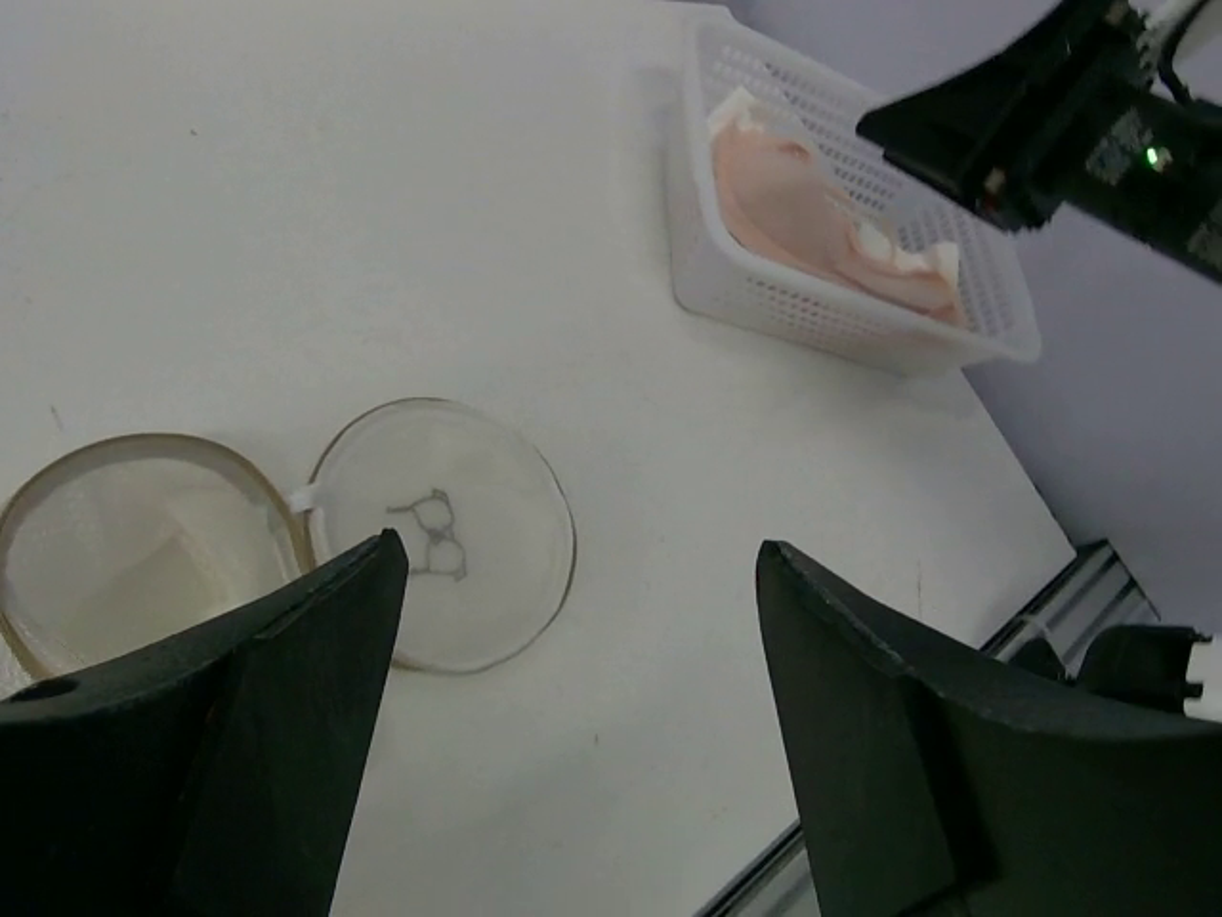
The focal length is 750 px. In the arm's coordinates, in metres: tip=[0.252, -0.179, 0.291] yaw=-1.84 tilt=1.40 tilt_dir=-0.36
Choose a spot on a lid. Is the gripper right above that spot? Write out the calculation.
Lid: pixel (426, 469)
Going straight down, the gripper lands at: (333, 735)
Gap right in the picture ≈ 0.026 m
Gap up in the picture ≈ 0.153 m
Picture right, in the arm's axes = (cos(yaw), sin(yaw)) = (cos(-1.84), sin(-1.84)) = (-0.266, -0.964)
Picture up, in the arm's axes = (-sin(yaw), cos(yaw)) = (0.964, -0.266)
Move = gap right × picture right + gap up × picture up = 0.026 × (-0.266, -0.964) + 0.153 × (0.964, -0.266) = (0.141, -0.066) m
Target = tip + move = (0.252, -0.179) + (0.141, -0.066) = (0.393, -0.245) m
Length of the move = √(0.141² + (-0.066)²) = 0.156 m
Lined up (within 0.02 m)? 0.156 ≥ 0.02, so no
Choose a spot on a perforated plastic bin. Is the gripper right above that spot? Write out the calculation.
Perforated plastic bin: pixel (732, 285)
Going straight down, the gripper lands at: (333, 735)
Gap right in the picture ≈ 0.211 m
Gap up in the picture ≈ 0.319 m
Picture right, in the arm's axes = (cos(yaw), sin(yaw)) = (cos(-1.84), sin(-1.84)) = (-0.266, -0.964)
Picture up, in the arm's axes = (-sin(yaw), cos(yaw)) = (0.964, -0.266)
Move = gap right × picture right + gap up × picture up = 0.211 × (-0.266, -0.964) + 0.319 × (0.964, -0.266) = (0.251, -0.288) m
Target = tip + move = (0.252, -0.179) + (0.251, -0.288) = (0.503, -0.467) m
Length of the move = √(0.251² + (-0.288)²) = 0.382 m
Lined up (within 0.02 m)? 0.382 ≥ 0.02, so no
